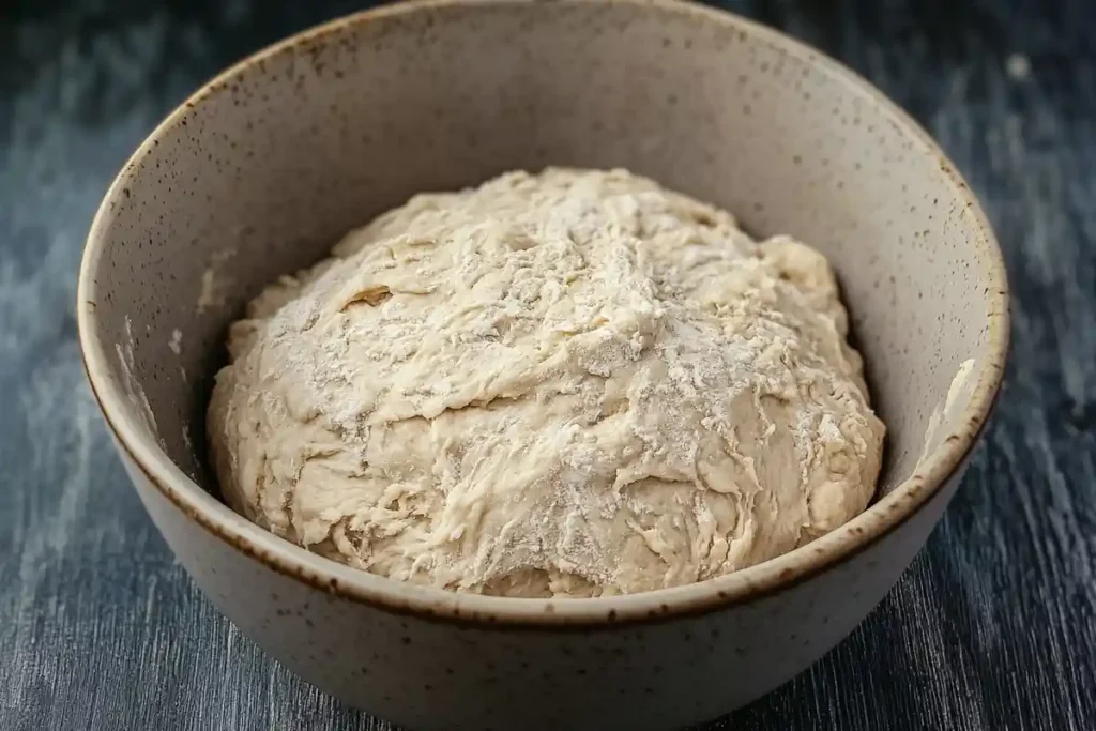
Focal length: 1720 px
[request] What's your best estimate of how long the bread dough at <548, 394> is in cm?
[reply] 17.5
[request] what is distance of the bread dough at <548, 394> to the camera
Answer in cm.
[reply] 45.4
